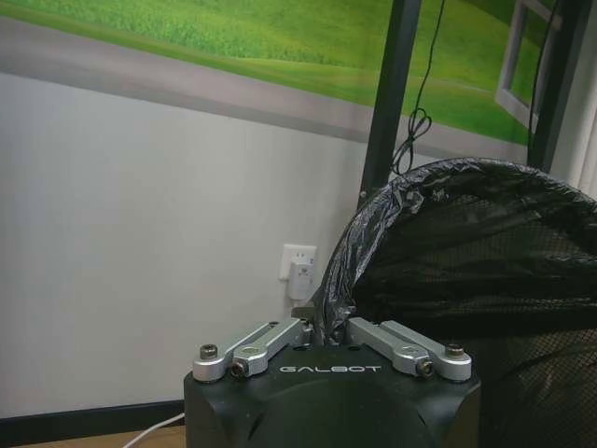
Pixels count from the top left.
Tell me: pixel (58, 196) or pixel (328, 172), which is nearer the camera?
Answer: pixel (58, 196)
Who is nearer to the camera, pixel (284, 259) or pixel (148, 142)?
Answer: pixel (148, 142)
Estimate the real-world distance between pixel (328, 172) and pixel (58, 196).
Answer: 21.3 in
